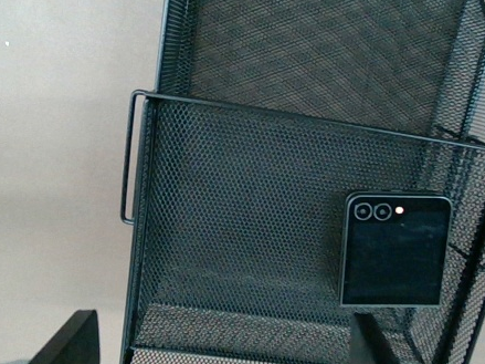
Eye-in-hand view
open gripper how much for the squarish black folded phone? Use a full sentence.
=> A grasp on the squarish black folded phone requires a jaw opening of about 7.2 centimetres.
